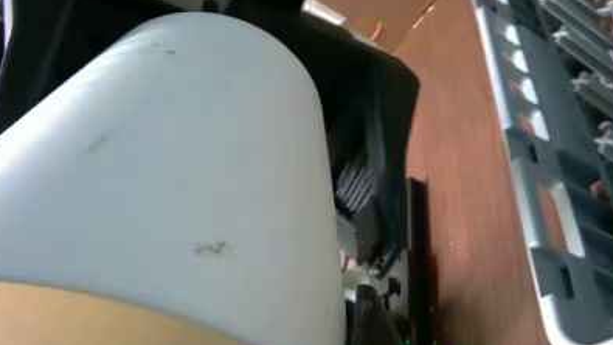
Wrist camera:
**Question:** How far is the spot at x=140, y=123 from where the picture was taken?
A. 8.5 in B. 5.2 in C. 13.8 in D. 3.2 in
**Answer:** D

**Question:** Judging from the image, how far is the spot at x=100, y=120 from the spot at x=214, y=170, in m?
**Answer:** 0.021 m.

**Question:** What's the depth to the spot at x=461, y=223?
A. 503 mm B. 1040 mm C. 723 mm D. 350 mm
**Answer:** A

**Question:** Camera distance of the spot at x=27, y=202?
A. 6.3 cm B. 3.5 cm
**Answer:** A

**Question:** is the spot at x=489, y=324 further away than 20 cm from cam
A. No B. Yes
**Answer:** B

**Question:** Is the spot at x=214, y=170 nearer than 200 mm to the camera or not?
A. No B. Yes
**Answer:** B

